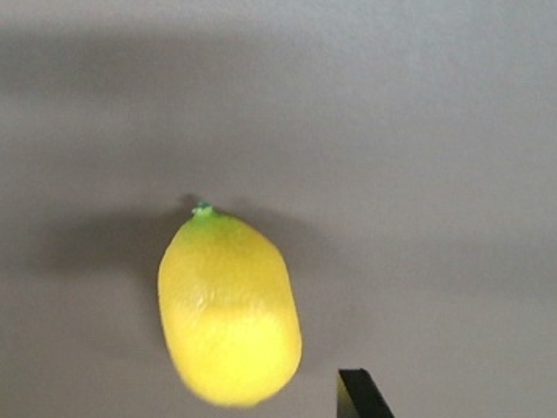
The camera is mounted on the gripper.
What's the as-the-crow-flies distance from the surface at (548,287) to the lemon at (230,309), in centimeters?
16.5 centimeters
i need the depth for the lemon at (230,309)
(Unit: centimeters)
24.6 centimeters
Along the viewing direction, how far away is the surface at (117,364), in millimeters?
319 millimeters
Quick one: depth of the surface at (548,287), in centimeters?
31.6 centimeters
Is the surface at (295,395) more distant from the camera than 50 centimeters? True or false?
False
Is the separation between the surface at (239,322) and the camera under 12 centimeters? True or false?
False
